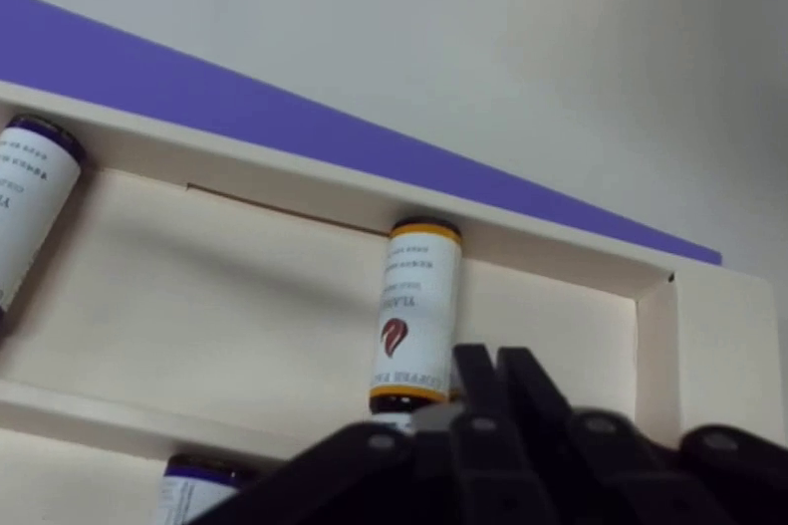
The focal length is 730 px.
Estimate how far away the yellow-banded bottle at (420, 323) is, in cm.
21.5
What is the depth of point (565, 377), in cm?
24.5
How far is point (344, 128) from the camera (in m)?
0.266
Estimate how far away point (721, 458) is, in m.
0.117
